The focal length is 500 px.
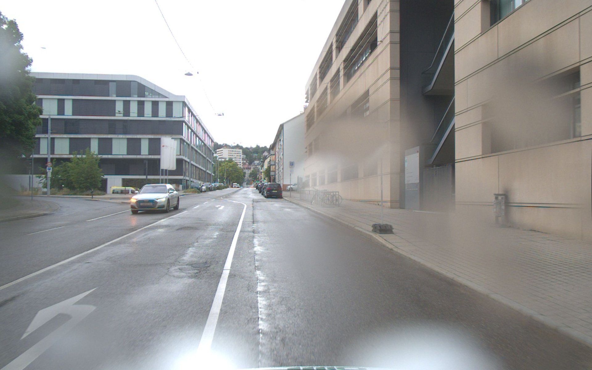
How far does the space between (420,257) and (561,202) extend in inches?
221

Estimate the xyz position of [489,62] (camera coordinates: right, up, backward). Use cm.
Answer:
(659, 397, -1740)

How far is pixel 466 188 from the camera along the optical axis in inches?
757

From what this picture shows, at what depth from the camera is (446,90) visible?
30383mm

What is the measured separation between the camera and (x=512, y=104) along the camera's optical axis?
16931 mm

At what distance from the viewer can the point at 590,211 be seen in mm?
12185

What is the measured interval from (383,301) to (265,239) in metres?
7.02

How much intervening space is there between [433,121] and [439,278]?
25317 millimetres

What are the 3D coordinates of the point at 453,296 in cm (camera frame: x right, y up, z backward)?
(213, -152, -694)

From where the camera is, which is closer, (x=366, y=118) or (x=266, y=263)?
(x=266, y=263)

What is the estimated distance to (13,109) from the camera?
29763 millimetres

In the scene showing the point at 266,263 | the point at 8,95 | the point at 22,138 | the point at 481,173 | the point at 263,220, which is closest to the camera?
the point at 266,263

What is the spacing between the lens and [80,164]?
220 ft

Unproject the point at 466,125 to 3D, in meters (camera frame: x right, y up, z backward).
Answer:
(6.39, 2.07, -19.22)

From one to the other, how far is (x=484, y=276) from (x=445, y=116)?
25580 millimetres

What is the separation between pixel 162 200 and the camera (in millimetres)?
26511

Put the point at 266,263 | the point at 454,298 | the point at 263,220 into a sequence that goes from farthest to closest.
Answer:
the point at 263,220 > the point at 266,263 > the point at 454,298

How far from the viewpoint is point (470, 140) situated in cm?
1892

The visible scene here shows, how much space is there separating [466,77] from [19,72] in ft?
90.5

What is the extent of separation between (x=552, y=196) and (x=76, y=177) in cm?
6613

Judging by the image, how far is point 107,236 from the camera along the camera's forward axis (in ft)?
48.1

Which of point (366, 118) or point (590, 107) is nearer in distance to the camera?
point (590, 107)

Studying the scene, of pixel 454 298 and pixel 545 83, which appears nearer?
pixel 454 298
